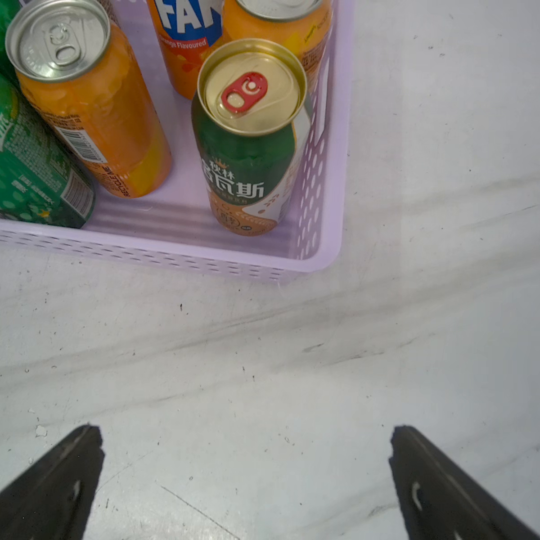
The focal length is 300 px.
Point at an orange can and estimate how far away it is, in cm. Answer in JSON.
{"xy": [70, 53], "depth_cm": 15.5}
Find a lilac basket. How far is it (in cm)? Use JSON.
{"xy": [160, 229], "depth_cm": 25.4}
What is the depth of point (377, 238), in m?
0.254
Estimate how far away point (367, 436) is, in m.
0.218
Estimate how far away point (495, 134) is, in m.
0.277
